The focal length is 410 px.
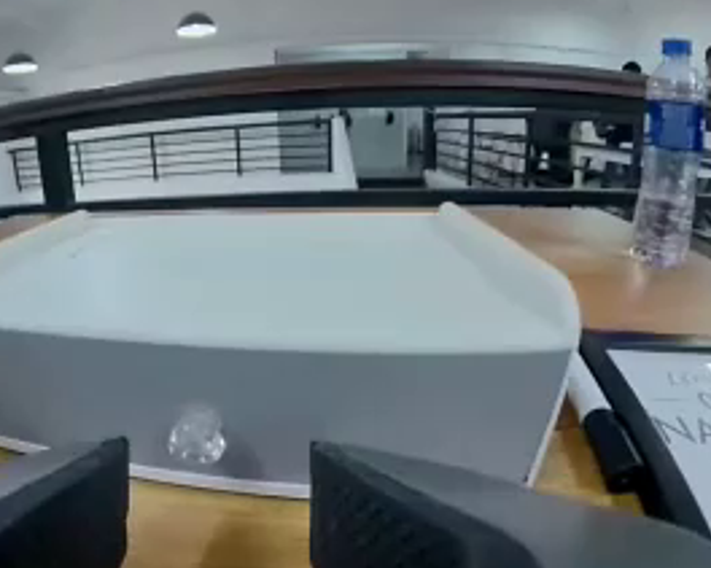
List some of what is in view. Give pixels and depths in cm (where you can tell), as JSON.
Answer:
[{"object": "small clear knob", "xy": [200, 437]}, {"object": "box", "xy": [251, 310], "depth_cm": 13.2}]

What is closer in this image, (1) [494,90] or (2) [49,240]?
(2) [49,240]

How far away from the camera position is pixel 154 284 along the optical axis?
14.5cm

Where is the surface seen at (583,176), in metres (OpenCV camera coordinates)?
(1.930, -0.843, 3.311)

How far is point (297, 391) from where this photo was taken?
12.5 cm

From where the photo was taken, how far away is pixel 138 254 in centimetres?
17.5

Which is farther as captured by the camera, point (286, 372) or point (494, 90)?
point (494, 90)

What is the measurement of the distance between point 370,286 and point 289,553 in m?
0.099

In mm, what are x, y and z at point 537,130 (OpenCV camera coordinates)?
(1700, -1333, 3587)

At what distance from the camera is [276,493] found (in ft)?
0.463

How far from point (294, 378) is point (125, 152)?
7.041m

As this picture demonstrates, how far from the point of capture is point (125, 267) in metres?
0.159

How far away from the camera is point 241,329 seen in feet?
0.396

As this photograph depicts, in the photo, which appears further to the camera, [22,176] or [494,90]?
[22,176]

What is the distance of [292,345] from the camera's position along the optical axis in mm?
120

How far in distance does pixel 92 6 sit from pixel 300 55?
331.1cm

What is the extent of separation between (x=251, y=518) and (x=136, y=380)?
6.6cm

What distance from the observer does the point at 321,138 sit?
6018 millimetres
